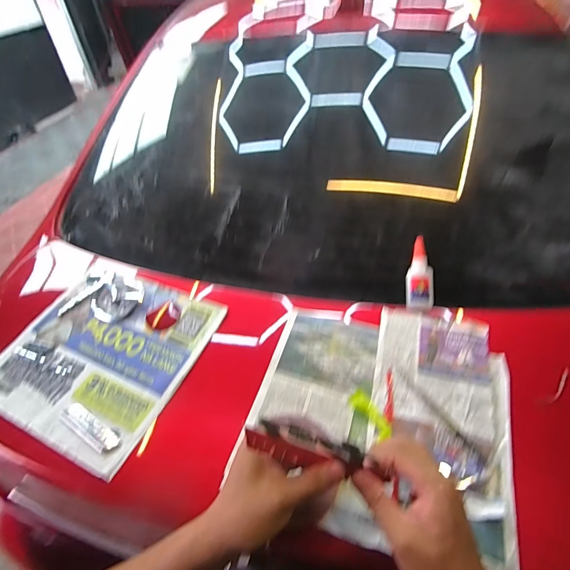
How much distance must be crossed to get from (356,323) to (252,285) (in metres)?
0.20

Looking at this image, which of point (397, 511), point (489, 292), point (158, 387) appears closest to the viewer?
point (397, 511)

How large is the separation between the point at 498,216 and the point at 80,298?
769 mm

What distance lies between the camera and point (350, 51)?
71.35 inches

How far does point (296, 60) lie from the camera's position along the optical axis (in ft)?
6.29

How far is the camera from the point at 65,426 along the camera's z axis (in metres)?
0.49

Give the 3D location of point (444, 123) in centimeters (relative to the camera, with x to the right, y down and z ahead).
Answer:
(77.8, -79.1, 171.3)

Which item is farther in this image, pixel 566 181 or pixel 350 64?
pixel 350 64

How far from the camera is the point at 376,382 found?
490 millimetres

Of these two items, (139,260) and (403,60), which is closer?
(139,260)

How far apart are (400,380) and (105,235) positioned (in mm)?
655

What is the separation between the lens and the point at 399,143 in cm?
163.8

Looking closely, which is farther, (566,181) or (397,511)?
(566,181)

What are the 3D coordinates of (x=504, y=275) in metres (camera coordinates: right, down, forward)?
(0.363, -0.015, 0.579)

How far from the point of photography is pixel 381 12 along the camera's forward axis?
7.038 feet

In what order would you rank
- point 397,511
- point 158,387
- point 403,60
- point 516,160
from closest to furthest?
1. point 397,511
2. point 158,387
3. point 516,160
4. point 403,60

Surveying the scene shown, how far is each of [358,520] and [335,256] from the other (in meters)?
0.39

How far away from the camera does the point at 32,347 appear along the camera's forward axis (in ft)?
1.95

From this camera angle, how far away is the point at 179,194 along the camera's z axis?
2.378 ft

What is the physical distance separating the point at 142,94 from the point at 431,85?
130.1 centimetres

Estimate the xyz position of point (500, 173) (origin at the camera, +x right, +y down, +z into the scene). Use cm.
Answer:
(38.7, -19.9, 62.8)

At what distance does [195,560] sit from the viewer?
311 millimetres

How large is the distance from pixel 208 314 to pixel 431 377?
358mm
